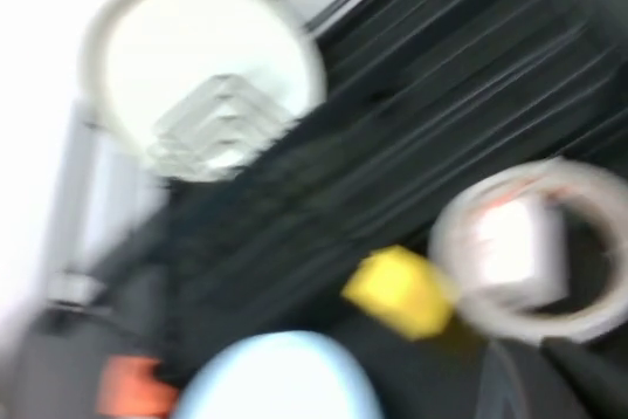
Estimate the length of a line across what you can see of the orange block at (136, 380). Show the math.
Real size: about 4.6 cm
Endpoints: (136, 357), (136, 414)
Size in pixels = 414 - 357 = 57 px
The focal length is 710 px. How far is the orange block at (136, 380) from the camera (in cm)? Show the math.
Depth = focal length * real size / size in pixels = 710 * 4.6 / 57 = 57.3 cm
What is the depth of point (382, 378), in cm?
43.9
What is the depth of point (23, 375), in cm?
79.5
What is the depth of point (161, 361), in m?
0.589
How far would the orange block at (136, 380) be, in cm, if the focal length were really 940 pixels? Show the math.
Depth = focal length * real size / size in pixels = 940 * 4.6 / 57 = 75.9 cm
